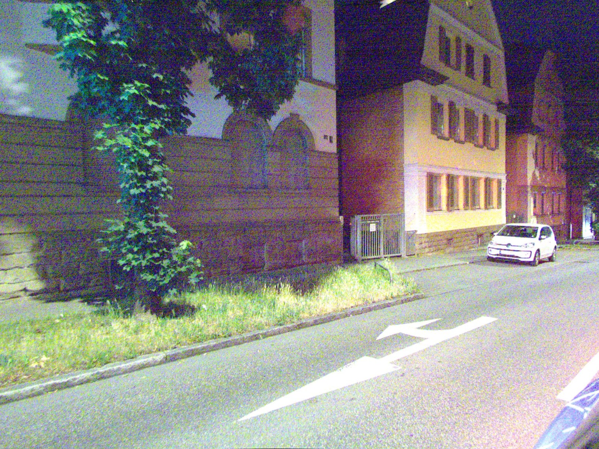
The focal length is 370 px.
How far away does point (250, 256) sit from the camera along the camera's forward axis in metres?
9.41

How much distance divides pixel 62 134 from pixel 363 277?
6.41 metres

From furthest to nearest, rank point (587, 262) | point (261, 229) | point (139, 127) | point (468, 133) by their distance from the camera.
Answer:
1. point (468, 133)
2. point (587, 262)
3. point (261, 229)
4. point (139, 127)

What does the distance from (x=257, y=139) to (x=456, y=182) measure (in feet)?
37.8

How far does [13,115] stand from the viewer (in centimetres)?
590

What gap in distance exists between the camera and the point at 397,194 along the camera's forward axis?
15.6 m

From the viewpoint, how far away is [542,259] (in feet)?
51.4

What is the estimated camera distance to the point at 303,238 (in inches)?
417

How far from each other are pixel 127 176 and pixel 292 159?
6.36m

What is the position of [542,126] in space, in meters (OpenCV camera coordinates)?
(14.97, -5.86, 23.72)

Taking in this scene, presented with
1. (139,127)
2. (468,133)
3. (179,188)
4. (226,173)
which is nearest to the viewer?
(139,127)

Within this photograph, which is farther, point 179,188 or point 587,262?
point 587,262

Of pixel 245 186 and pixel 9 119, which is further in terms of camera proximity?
pixel 245 186

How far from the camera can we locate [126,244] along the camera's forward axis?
15.4ft

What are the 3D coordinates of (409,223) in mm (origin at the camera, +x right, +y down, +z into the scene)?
(4414, -53, 15243)

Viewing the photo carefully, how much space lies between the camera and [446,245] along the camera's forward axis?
16287mm

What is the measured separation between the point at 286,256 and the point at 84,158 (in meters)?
5.33

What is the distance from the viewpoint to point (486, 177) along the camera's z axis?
19241 millimetres

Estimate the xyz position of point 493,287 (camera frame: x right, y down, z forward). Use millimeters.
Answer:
(4551, 1427, 9012)

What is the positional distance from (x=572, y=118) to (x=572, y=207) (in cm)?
1453

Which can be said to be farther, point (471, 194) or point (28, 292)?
point (471, 194)

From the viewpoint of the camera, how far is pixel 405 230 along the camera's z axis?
46.6 ft

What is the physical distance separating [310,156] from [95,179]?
18.8 feet
